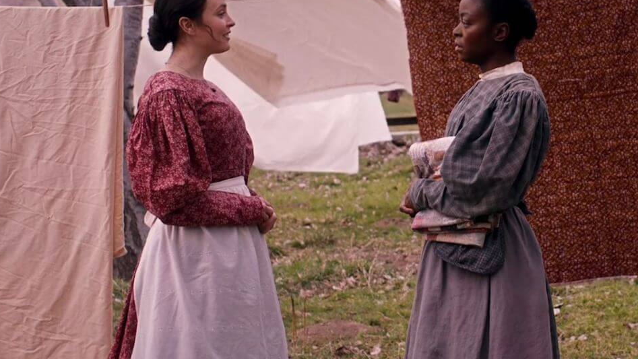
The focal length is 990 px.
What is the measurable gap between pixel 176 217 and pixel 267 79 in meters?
2.99

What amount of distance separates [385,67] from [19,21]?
2784 millimetres

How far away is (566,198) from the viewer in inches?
174

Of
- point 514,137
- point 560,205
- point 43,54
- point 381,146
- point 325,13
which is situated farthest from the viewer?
point 381,146

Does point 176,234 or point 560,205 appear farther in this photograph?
point 560,205

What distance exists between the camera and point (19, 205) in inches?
147

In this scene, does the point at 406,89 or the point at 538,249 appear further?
the point at 406,89

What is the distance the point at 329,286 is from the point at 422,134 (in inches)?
102

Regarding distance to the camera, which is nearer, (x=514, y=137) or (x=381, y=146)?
(x=514, y=137)

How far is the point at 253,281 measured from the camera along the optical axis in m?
3.05

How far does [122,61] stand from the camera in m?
3.79

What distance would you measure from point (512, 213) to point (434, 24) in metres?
1.59

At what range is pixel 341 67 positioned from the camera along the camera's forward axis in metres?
5.95

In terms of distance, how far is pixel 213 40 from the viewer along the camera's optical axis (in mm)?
3088

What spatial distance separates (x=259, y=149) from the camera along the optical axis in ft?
25.0

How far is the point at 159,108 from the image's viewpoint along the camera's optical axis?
292 centimetres

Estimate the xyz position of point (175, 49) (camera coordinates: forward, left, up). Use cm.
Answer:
(310, 45, 41)

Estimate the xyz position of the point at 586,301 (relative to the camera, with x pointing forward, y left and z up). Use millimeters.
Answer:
(6086, -1642, -748)

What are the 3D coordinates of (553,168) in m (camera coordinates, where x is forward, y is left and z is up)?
(4.42, -1.05, 0.05)

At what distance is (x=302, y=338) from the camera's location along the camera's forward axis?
5604mm

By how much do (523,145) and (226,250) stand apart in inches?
37.3

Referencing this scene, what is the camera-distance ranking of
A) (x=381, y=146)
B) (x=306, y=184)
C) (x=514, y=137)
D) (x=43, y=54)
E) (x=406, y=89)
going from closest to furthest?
(x=514, y=137)
(x=43, y=54)
(x=406, y=89)
(x=306, y=184)
(x=381, y=146)

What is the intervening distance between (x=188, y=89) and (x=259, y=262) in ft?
1.93
